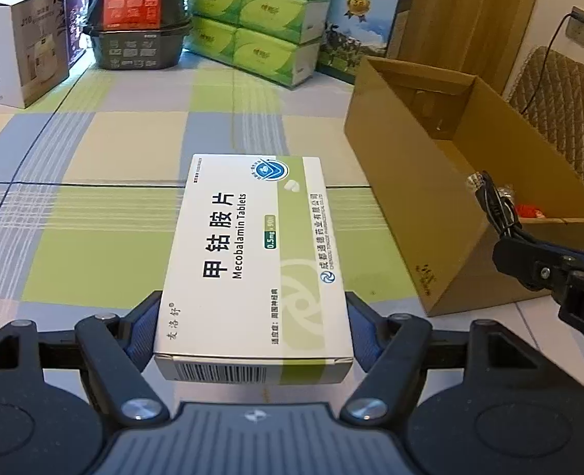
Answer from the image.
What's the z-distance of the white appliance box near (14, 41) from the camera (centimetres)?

40.5 cm.

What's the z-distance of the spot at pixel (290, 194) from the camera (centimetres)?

18.2 cm.

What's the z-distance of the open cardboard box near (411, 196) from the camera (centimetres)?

39.2 cm.

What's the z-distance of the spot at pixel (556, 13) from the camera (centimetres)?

73.2 cm.

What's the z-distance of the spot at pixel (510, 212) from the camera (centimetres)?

20.2 cm.

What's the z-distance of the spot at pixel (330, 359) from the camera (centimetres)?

12.6 cm.

